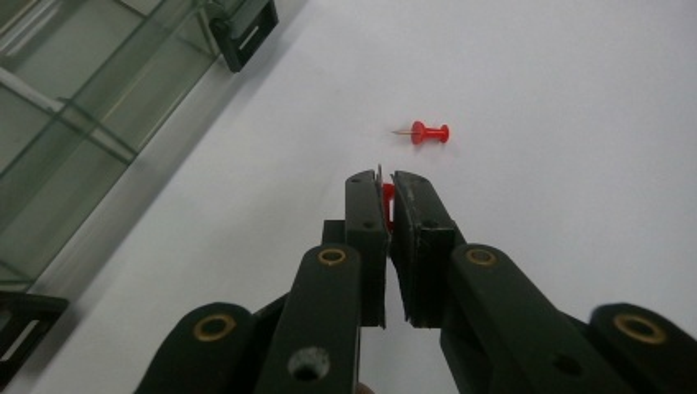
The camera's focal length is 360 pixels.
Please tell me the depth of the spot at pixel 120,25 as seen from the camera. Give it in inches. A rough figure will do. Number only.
5
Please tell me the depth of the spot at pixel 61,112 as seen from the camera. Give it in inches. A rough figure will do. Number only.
3
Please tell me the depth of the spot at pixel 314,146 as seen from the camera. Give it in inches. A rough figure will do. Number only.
5
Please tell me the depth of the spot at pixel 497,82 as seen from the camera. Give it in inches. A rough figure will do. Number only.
6
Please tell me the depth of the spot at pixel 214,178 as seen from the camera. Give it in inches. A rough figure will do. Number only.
5
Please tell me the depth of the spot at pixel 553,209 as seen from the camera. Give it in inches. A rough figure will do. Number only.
6
